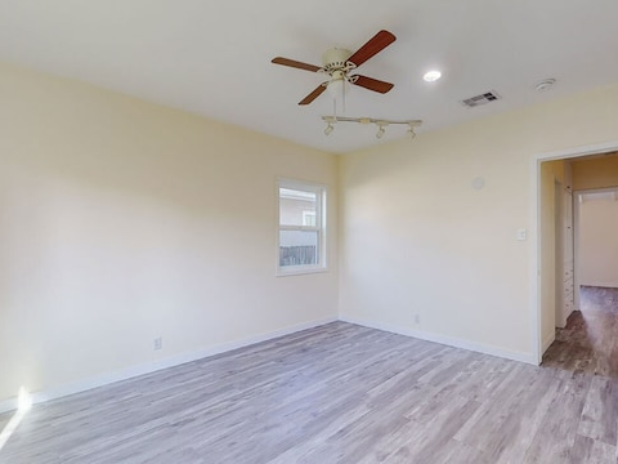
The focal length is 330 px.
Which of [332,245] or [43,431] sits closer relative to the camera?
[43,431]

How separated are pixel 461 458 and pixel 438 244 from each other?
2604 mm

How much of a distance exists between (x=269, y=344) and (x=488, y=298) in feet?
8.67

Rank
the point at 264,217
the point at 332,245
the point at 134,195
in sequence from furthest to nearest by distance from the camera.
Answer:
the point at 332,245
the point at 264,217
the point at 134,195

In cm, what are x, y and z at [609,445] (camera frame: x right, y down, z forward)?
(191, 135, 205)

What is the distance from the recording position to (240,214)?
162 inches

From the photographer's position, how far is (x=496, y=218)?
3655 mm

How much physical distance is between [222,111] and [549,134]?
3392 mm

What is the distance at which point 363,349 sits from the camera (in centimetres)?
389

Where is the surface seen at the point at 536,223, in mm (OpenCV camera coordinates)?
(2336, -85, 3343)

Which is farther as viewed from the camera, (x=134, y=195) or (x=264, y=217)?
(x=264, y=217)

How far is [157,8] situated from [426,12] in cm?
164

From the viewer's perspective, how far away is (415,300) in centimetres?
438

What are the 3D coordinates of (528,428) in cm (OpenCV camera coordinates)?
(152, 136, 226)

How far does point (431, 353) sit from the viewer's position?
373 cm

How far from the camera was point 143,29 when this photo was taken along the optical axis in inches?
87.7

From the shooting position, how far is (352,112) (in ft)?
11.9

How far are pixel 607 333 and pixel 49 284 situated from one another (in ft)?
21.4

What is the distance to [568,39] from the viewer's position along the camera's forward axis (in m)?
2.25

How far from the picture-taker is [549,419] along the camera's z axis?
2359mm

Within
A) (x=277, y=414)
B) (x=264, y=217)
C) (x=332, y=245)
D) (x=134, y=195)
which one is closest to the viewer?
(x=277, y=414)

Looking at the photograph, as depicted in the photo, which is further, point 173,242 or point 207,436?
point 173,242

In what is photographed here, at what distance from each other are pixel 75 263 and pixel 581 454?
3.97m
